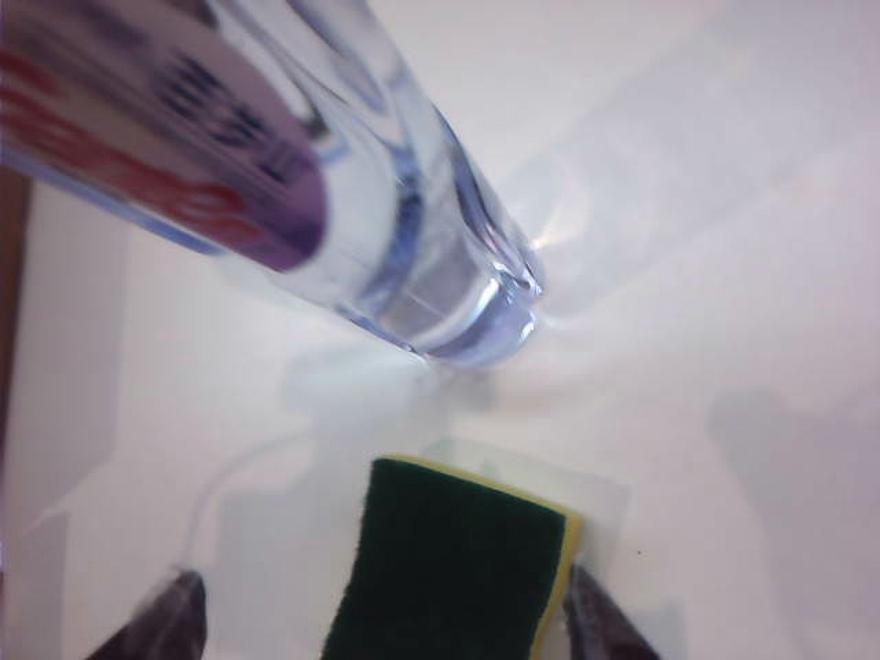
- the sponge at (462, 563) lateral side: right
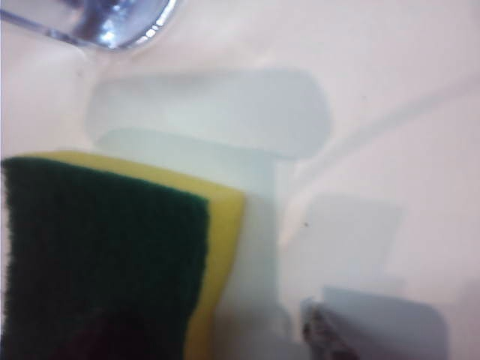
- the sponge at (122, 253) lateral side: left
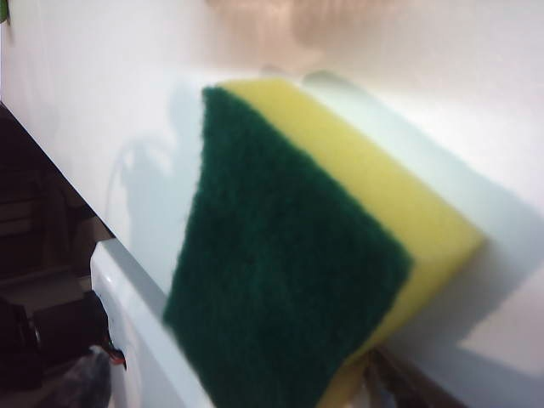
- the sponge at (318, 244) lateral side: right
